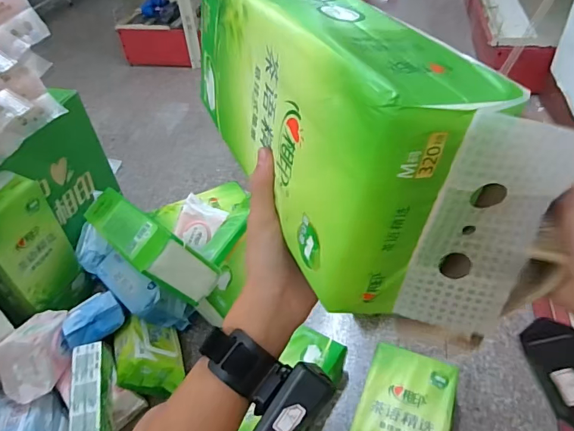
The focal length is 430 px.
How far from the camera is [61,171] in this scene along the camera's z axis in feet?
3.499

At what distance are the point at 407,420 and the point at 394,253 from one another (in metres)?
0.603

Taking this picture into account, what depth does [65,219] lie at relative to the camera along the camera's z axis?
1112 millimetres

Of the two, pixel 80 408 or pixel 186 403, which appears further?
pixel 80 408

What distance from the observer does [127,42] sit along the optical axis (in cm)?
202.4

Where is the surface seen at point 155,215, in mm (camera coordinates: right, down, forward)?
(-356, -1, 1162)

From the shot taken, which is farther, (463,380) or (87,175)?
(87,175)

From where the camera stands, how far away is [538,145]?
208 millimetres

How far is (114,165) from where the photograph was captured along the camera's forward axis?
1508mm

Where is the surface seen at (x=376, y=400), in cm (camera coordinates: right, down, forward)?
(16.0, 33.1, 76.6)

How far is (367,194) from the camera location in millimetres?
228

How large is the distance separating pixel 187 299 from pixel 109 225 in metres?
0.265

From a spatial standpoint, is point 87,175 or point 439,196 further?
point 87,175

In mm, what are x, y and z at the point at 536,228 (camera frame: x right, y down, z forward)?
(144, 7, 247)

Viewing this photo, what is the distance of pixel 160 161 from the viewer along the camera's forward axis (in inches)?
59.99

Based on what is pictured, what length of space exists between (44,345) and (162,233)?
1.039 feet

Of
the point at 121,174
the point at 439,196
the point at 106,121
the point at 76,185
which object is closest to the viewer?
the point at 439,196

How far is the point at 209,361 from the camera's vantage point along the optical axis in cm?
31.5

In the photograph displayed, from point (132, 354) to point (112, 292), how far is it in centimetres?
15.1

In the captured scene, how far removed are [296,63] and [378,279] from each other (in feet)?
0.472

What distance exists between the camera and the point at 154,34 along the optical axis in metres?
2.057

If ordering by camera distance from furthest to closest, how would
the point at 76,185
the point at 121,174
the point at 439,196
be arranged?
the point at 121,174 > the point at 76,185 > the point at 439,196

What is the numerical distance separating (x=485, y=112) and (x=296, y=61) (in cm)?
11.7
